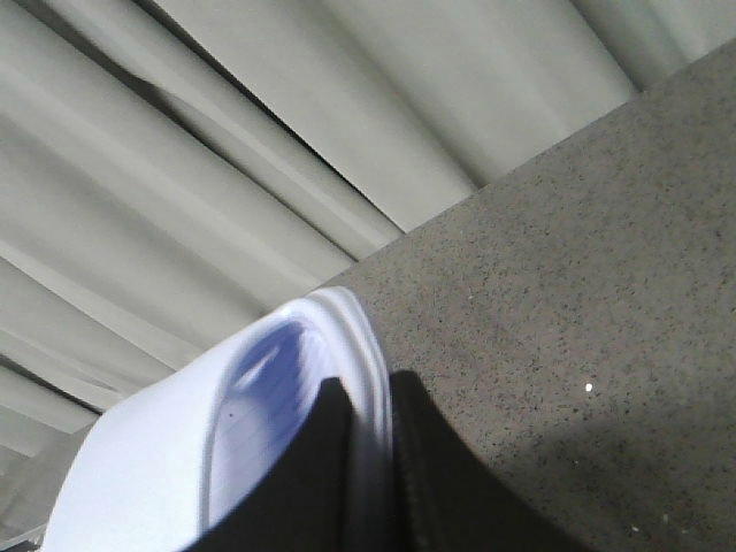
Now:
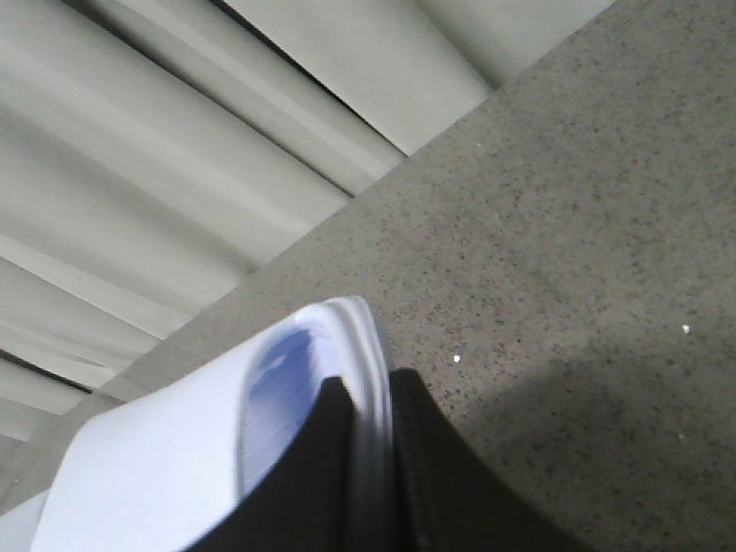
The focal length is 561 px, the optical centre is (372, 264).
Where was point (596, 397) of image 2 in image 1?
[525, 434]
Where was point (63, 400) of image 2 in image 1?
[73, 419]
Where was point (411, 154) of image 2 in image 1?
[407, 232]
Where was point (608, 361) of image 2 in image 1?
[536, 409]
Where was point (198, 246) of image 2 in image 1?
[218, 290]
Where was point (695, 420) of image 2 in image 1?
[587, 453]
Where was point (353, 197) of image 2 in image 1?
[357, 261]
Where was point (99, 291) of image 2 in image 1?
[127, 322]
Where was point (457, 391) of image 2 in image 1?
hidden
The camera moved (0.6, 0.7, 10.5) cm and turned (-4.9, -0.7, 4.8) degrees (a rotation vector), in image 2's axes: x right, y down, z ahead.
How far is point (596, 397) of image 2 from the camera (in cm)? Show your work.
In image 1: (525, 434)
Lens distortion: small
Without the rotation = (525, 434) rotated by (4.9, 0.7, -4.8) degrees = (541, 370)
Shift in x = 541 - 596 = -55 px
Pixels from centre = 541 - 372 = 169 px
Depth = (focal length × move right - pixels from centre × move ahead) / shift = (561 × 0.6 - 169 × 10.5) / (-55) = (336.6 - 1774.5) / (-55) = -1437.9 / (-55) = 26.1 cm
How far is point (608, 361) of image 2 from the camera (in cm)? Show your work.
In image 1: (536, 409)
Lens distortion: small
Without the rotation = (536, 409) rotated by (4.9, 0.7, -4.8) degrees = (550, 345)
Shift in x = 550 - 608 = -58 px
Pixels from centre = 550 - 372 = 178 px
Depth = (focal length × move right - pixels from centre × move ahead) / shift = (561 × 0.6 - 178 × 10.5) / (-58) = (336.6 - 1869) / (-58) = -1532.4 / (-58) = 26.4 cm
